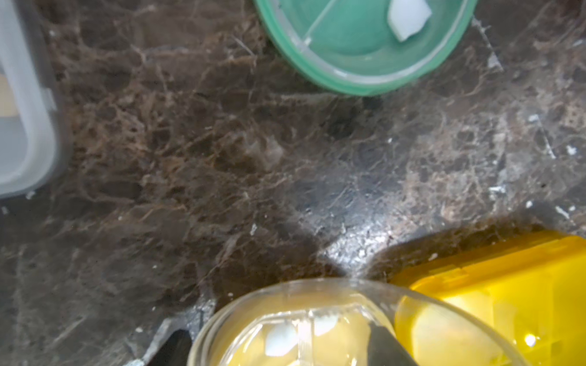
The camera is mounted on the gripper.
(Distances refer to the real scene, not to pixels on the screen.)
Input: For the log: distance between the spot at pixel (x=462, y=74) and the spot at pixel (x=508, y=307)? No need to be exact.
Output: 9 centimeters
Input: What depth would a depth sensor at the camera report for the spot at pixel (x=253, y=271)? No need to be exact.
Output: 11 centimeters
Input: how far away is the spot at pixel (x=462, y=74) from the camera in this shot
No need to be exact.
Output: 12 centimeters
Input: Compute the depth of the spot at pixel (x=508, y=307) in camera coordinates. No need to be exact.
Output: 12 centimeters
